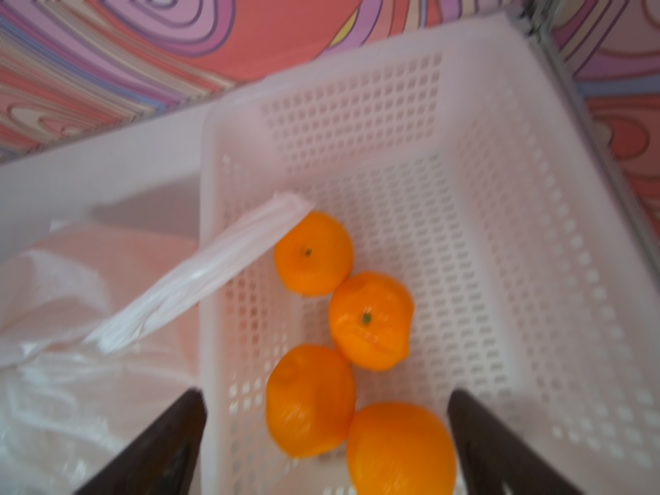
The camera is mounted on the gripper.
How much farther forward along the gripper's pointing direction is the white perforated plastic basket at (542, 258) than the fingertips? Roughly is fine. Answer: Around 5in to go.
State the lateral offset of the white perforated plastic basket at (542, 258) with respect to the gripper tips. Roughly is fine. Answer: Looks like 6in to the right.
